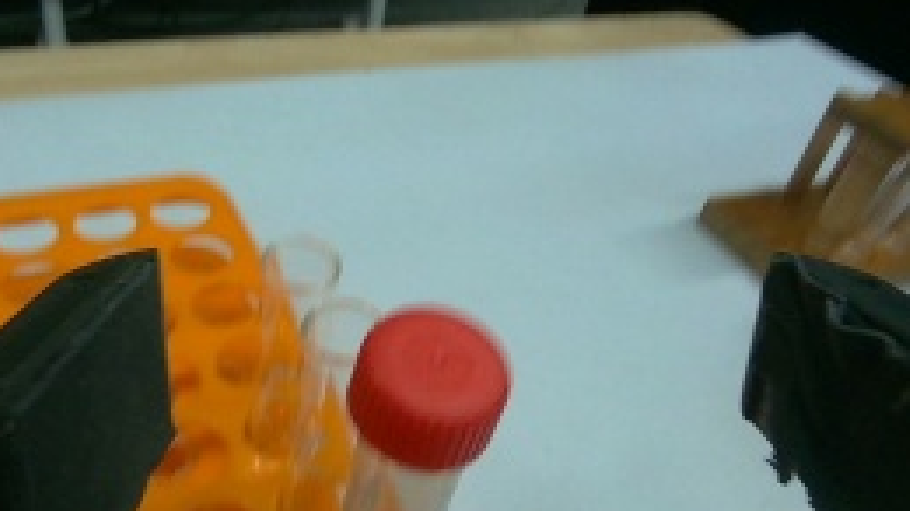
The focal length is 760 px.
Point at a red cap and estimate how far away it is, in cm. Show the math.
Position in the image: (432, 383)
Endpoints: (397, 460), (459, 315)
Span in pixels = √((459 − 397)² + (460 − 315)²) = 158 px
Actual span ≈ 2.1 cm
Distance from the camera = focal length × actual span / span in pixels = 760 × 2.1 / 158 = 10.1 cm
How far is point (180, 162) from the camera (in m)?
0.341
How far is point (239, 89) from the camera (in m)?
0.404
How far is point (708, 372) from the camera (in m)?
0.289
